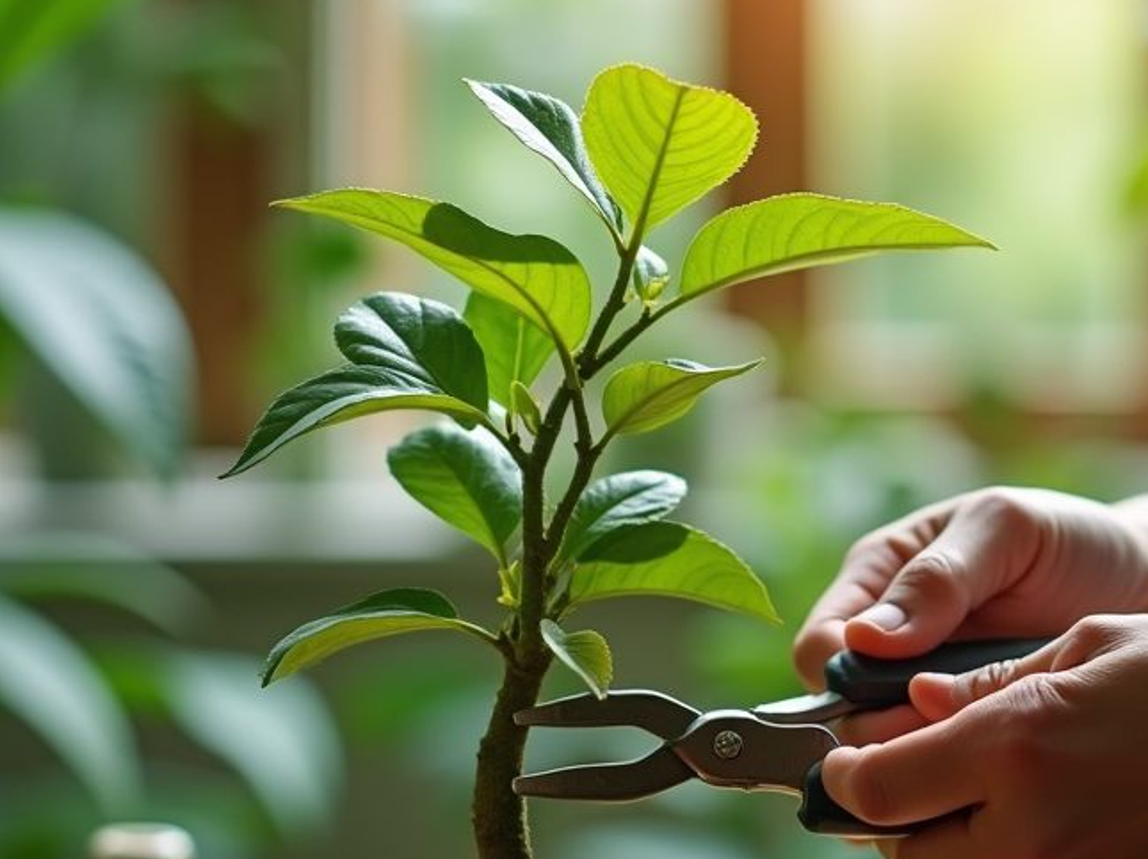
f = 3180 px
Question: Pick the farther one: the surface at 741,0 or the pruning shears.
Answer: The surface at 741,0

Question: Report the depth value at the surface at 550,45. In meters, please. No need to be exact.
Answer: 2.8 meters

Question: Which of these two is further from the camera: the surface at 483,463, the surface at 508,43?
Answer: The surface at 508,43

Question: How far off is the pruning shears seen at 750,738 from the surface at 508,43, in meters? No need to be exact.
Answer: 1.8 meters

